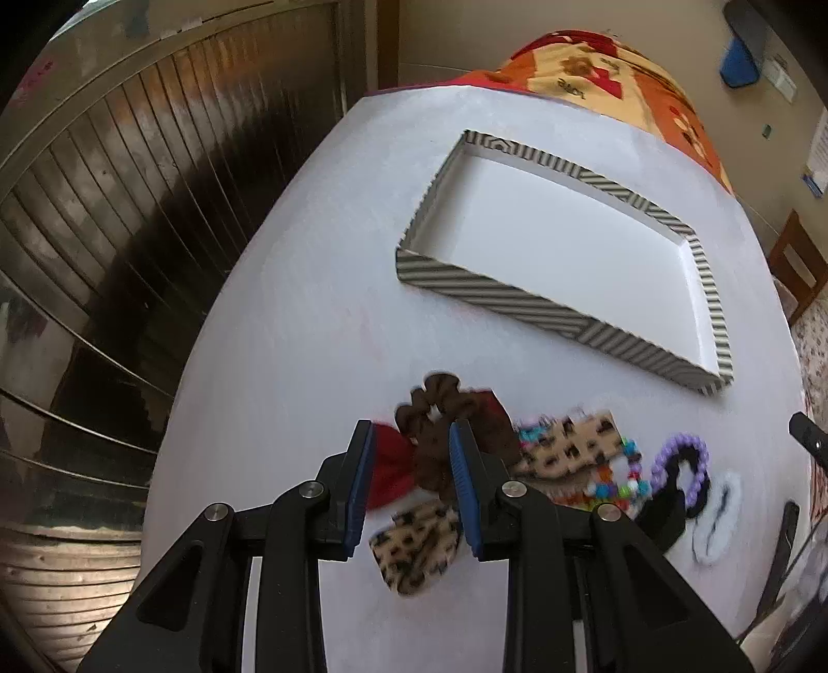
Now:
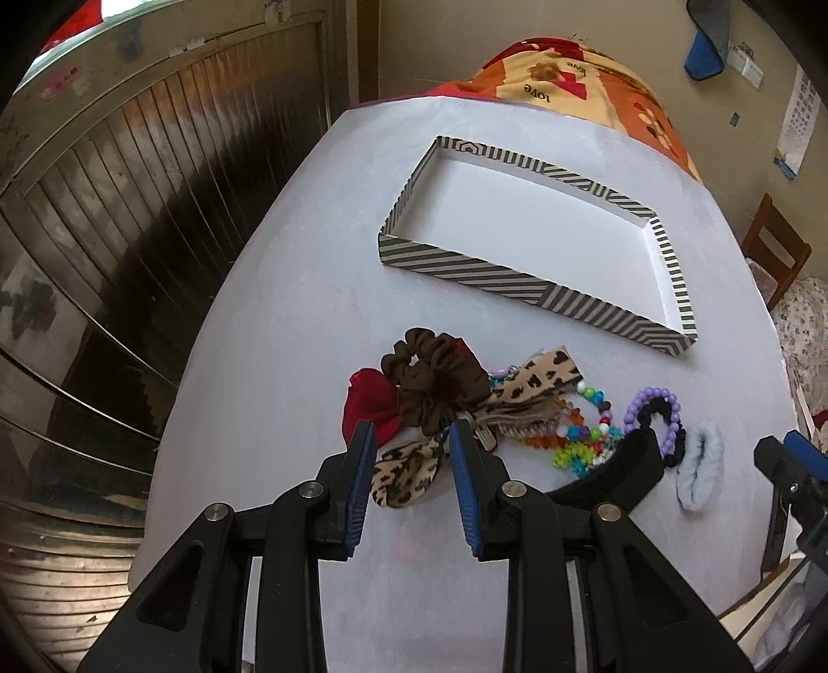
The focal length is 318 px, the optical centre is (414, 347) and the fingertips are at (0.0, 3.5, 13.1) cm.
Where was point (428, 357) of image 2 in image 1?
[453, 416]
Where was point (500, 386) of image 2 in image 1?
[530, 448]
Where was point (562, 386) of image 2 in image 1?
[603, 462]
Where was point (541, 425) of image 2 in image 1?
[570, 487]
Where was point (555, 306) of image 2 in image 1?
[593, 341]
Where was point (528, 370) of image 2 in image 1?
[566, 438]
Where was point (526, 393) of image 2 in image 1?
[561, 464]
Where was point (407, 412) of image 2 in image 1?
[424, 479]
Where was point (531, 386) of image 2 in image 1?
[567, 456]
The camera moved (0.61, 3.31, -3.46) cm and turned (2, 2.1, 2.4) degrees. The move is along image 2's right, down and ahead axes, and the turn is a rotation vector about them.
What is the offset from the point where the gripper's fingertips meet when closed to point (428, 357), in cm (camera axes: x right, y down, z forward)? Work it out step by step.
Same point in image 1: (453, 416)
Lens distortion: small
Corrected for the turn = (453, 416) rotated by (-2, -2.1, -2.4) degrees = (445, 426)
Shift in y = 426 - 357 = 69 px
Pixels from centre = 426 - 347 = 79 px
Depth = (focal length * move down - pixels from centre * move ahead) / shift = (318 * 3.31 - 79 * (-3.46)) / 69 = (1052.58 - (-273.34)) / 69 = 1325.92 / 69 = 19.2 cm
Right of the camera = (x - centre x) * depth / focal length = (428 - 414) * 19.2 / 318 = 0.8 cm
Down from the camera = (y - centre y) * depth / focal length = (357 - 347) * 19.2 / 318 = 0.6 cm
Offset = (right, down, depth) - fingertips = (0.8, 0.6, 19.2) - (0.0, 3.5, 13.1) = (0.8, -2.9, 6.1) cm
Is that point where the fingertips would close? no
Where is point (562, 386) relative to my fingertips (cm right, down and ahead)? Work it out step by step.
Same point in image 1: (603, 462)
Lens distortion: too large to triangulate
Depth: about 16.5 cm
Right of the camera: about 8.4 cm
Down from the camera: about 2.2 cm
Offset = (right, down, depth) - fingertips = (8.4, 2.2, 16.5) - (0.0, 3.5, 13.1) = (8.4, -1.3, 3.4) cm
Is that point where the fingertips would close? no
